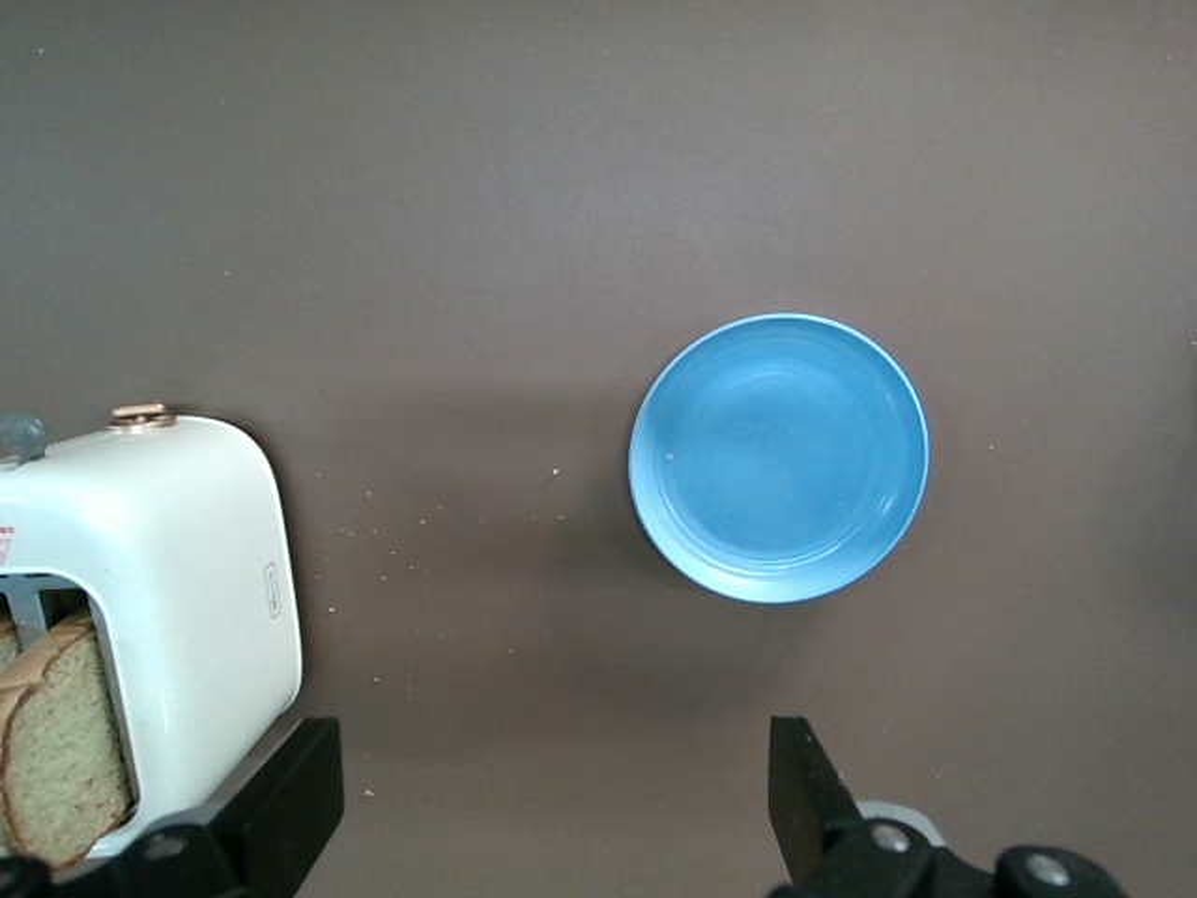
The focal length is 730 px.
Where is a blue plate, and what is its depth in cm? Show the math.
Position in the image: (778, 459)
Edges: (631, 458), (928, 458)
Size in pixels = 928 - 631 = 297 px
Real size ≈ 19.7 cm
Depth = focal length · real size / size in pixels = 730 · 19.7 / 297 = 48.4 cm
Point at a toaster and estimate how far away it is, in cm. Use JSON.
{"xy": [146, 519], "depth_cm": 37.4}
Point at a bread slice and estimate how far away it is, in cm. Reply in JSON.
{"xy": [64, 781], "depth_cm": 36.4}
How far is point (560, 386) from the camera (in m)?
0.50
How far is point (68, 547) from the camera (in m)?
0.36
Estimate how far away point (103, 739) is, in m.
0.38
